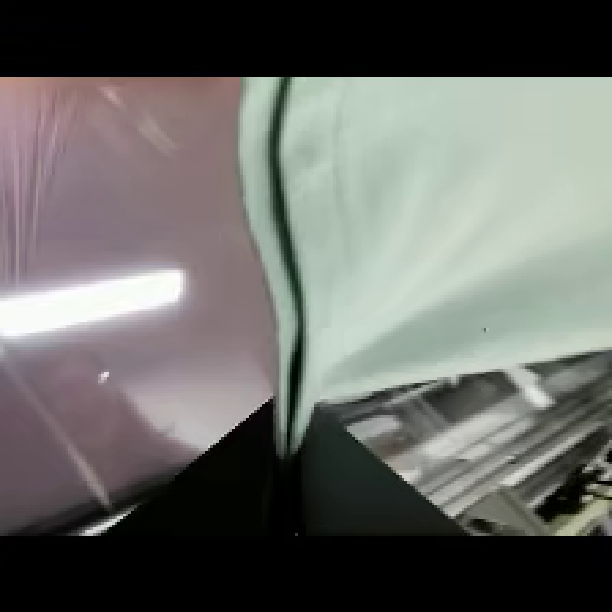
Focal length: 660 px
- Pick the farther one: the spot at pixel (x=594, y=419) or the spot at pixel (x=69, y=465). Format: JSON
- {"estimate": "spot at pixel (x=594, y=419)"}
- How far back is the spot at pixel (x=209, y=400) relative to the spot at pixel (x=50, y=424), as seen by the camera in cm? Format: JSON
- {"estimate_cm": 4.3}
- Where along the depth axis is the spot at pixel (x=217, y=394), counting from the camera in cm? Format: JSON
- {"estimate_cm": 26.7}
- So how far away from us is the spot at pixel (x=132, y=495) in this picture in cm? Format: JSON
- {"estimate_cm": 28.1}
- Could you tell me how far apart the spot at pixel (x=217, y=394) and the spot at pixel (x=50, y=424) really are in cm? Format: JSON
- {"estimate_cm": 6.8}
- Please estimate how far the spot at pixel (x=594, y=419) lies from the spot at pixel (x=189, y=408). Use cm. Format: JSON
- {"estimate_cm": 40.4}
